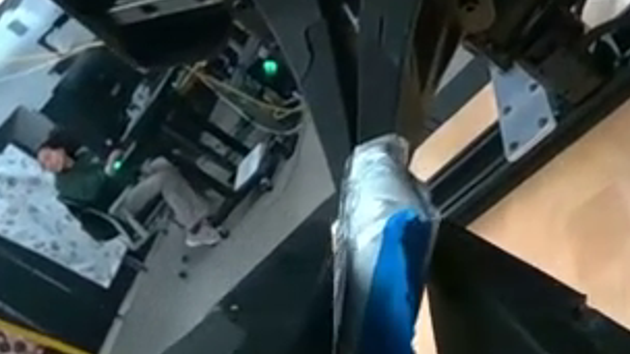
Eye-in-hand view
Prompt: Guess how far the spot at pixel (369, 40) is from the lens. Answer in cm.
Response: 16.5 centimetres

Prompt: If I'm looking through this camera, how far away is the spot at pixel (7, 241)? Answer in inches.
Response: 203.7 inches

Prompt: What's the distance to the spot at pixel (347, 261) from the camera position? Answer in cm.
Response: 8.5 centimetres

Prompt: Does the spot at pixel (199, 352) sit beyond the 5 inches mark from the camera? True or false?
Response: False

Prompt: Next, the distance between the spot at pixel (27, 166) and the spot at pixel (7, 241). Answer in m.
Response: 0.590 metres

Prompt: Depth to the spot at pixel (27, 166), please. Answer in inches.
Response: 209.2 inches

